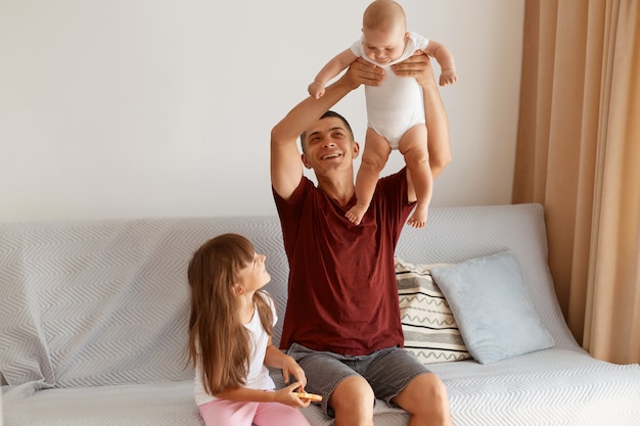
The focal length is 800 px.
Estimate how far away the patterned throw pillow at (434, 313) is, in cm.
255.3
